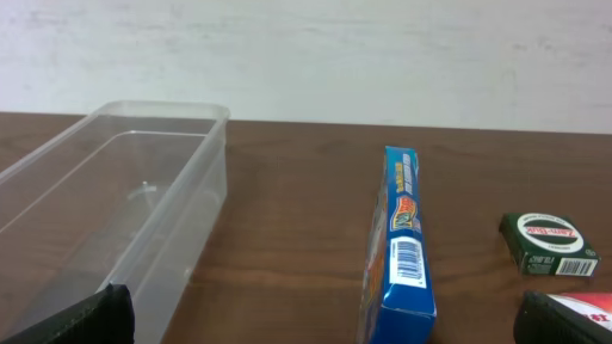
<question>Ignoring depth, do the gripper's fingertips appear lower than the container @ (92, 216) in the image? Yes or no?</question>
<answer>Yes</answer>
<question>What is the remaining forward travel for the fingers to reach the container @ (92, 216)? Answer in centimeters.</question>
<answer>24.4</answer>
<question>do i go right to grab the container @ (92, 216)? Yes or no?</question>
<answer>No</answer>
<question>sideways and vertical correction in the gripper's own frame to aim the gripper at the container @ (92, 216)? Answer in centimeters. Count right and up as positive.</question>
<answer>[-22.1, -11.4]</answer>
